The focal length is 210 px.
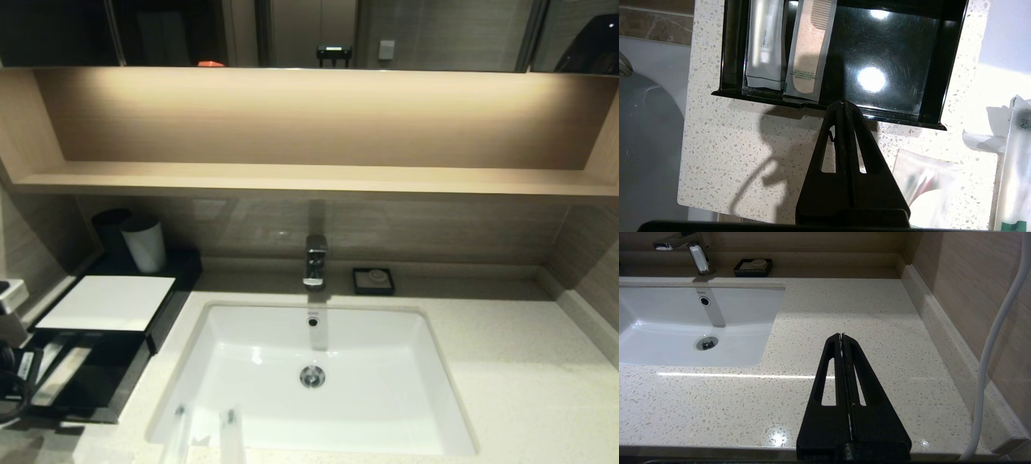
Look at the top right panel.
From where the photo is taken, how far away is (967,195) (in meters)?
0.228

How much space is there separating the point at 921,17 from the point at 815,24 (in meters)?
0.107

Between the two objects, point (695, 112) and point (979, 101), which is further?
point (695, 112)

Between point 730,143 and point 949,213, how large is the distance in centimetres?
26.4

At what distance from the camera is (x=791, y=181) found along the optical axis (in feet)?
0.804

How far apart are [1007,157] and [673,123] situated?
65.6cm

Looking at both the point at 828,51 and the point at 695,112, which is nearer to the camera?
the point at 828,51

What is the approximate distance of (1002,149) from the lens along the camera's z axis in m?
0.222

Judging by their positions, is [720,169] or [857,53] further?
[720,169]

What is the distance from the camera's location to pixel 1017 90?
216 mm

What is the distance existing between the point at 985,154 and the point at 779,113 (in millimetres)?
230

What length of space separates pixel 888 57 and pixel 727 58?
16.1 centimetres

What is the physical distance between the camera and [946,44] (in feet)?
0.617

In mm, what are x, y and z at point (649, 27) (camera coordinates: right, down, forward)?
(-435, -224, 519)

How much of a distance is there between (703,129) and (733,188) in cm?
7.9

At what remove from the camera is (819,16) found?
0.690 feet

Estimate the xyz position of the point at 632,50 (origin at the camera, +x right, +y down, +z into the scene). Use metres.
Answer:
(-0.465, -0.163, 0.505)

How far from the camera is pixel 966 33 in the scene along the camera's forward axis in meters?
0.217

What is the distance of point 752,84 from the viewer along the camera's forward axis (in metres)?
0.227

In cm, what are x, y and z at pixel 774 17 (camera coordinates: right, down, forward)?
(-5.0, -10.1, 20.8)

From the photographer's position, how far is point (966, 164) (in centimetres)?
22.6
